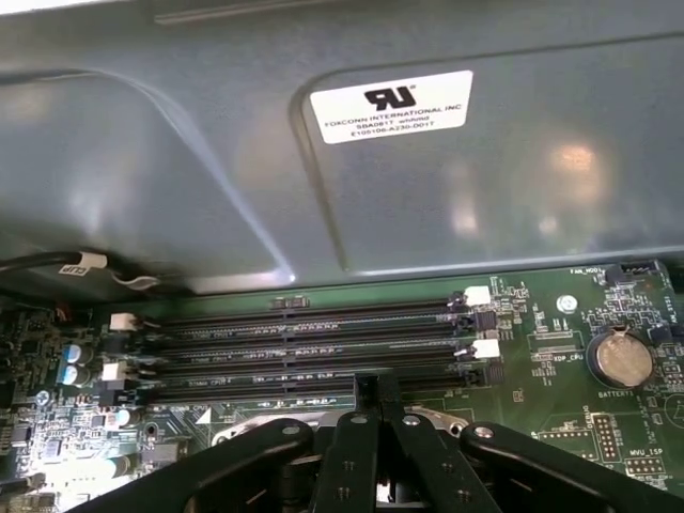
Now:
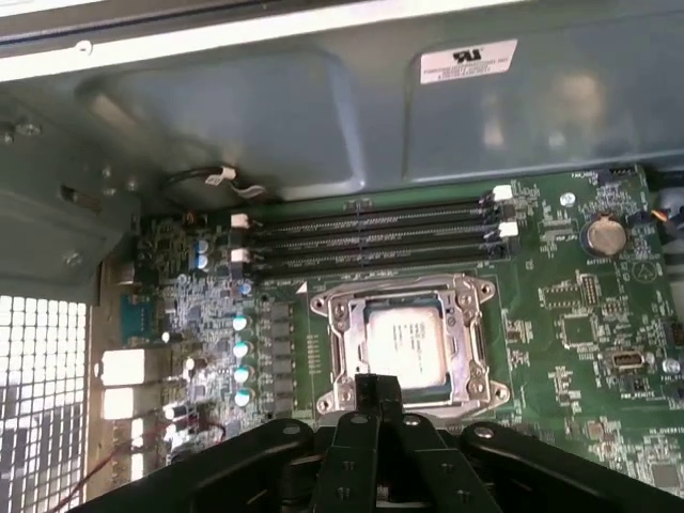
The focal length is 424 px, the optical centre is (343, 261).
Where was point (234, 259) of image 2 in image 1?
[106, 375]
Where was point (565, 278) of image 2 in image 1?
[570, 417]
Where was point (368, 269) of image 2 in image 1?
[294, 395]
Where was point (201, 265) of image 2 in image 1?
[68, 380]
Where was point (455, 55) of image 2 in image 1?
[370, 95]
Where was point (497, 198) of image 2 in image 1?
[471, 302]
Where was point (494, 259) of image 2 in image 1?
[468, 385]
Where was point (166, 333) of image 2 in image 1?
out of view
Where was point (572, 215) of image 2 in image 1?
[574, 325]
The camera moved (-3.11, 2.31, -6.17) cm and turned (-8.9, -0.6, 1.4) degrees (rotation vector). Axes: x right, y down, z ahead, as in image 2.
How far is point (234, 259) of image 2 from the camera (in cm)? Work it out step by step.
Same point in image 1: (106, 375)
Lens distortion: small
Without the rotation = (106, 375) rotated by (8.9, 0.6, -1.4) degrees = (121, 312)
Shift in x = 121 - 234 = -113 px
Pixels from centre = 121 - 343 = -222 px
Depth = (focal length * move right - pixels from centre * move ahead) / shift = (424 * (-3.11) - (-222) * (-6.17)) / (-113) = (-1318.64 - 1369.74) / (-113) = -2688.38 / (-113) = 23.8 cm
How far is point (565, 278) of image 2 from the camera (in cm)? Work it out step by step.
Same point in image 1: (570, 417)
Lens distortion: small
Without the rotation = (570, 417) rotated by (8.9, 0.6, -1.4) degrees = (569, 341)
Shift in y = 341 - 278 = 63 px
Pixels from centre = 341 - 261 = 80 px
Depth = (focal length * move down - pixels from centre * move ahead) / shift = (424 * 2.31 - 80 * (-6.17)) / 63 = (979.44 - (-493.6)) / 63 = 1473.04 / 63 = 23.4 cm
